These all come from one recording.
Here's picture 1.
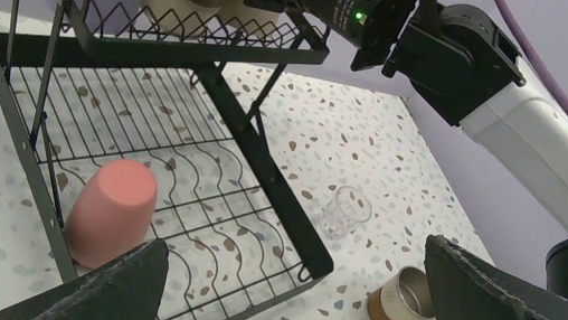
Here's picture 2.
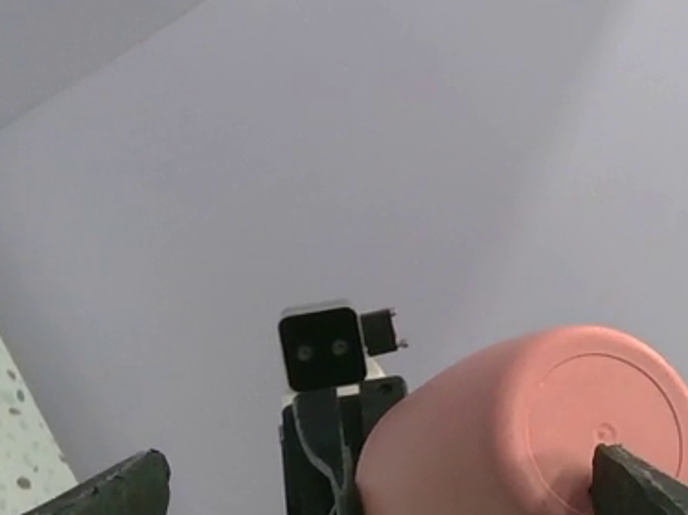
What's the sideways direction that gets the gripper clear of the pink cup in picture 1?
right

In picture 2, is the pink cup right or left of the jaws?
right

